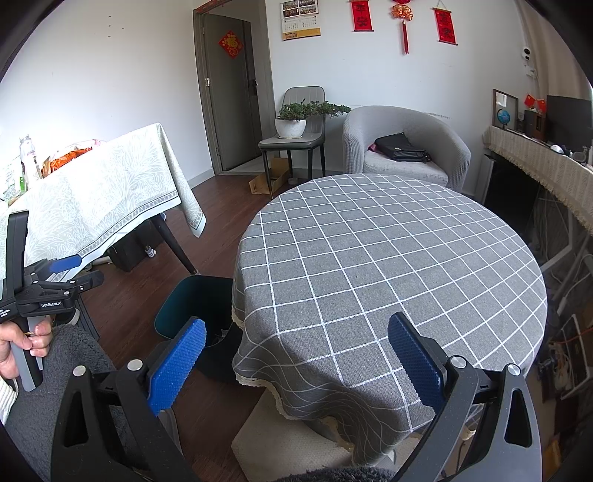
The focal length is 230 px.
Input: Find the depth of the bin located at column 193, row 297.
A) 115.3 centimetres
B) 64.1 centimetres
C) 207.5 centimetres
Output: B)
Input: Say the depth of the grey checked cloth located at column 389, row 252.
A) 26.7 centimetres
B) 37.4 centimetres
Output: A)
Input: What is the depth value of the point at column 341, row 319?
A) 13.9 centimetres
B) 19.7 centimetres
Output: B)
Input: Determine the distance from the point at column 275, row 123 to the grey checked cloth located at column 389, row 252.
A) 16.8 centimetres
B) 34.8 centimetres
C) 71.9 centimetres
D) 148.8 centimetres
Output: D)
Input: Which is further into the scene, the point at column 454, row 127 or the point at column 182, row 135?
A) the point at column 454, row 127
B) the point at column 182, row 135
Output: B)
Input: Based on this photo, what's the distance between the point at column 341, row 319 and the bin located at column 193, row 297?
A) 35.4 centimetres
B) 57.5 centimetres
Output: B)
